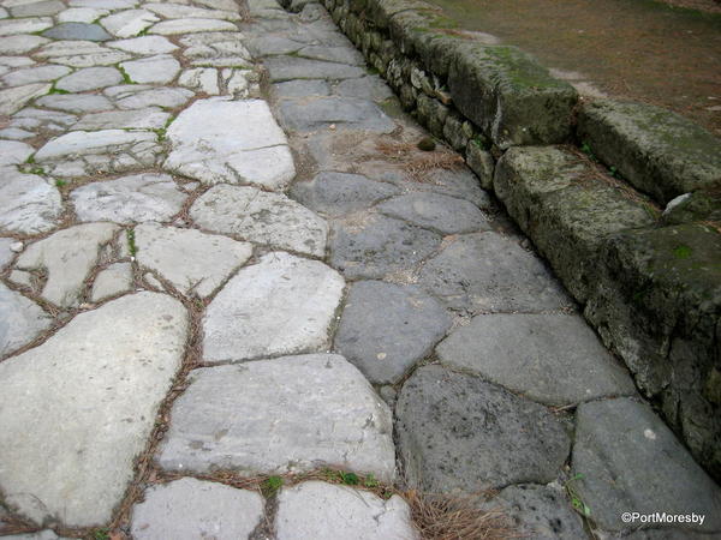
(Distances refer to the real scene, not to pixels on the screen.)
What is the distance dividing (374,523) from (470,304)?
948mm

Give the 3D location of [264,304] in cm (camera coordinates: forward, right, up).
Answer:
(200, -34, -12)

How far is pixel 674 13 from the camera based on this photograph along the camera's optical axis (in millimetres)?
3572

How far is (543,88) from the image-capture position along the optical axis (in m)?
2.46

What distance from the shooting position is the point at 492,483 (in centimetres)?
147

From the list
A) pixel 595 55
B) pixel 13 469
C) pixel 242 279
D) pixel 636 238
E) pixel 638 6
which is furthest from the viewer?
pixel 638 6

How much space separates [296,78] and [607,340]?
295cm

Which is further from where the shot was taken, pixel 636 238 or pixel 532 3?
pixel 532 3

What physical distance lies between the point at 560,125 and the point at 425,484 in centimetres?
175

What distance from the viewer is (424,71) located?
3.32 metres

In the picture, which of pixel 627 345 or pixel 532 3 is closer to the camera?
pixel 627 345

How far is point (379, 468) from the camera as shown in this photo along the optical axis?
148cm

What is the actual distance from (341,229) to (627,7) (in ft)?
9.27

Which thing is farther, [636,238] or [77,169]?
[77,169]

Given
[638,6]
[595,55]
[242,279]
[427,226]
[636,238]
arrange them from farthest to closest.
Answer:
[638,6], [595,55], [427,226], [242,279], [636,238]

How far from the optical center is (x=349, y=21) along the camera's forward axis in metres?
4.75

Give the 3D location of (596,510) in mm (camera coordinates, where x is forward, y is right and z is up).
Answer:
(1423, 606, -619)

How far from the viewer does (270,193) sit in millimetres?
2660

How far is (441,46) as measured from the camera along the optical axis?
3086mm

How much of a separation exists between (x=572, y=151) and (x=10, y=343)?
230cm

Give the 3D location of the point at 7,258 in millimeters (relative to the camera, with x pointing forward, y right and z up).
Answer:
(2145, -1365, 44)

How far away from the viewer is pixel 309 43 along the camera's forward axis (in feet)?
15.4

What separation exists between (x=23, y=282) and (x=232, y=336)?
844mm
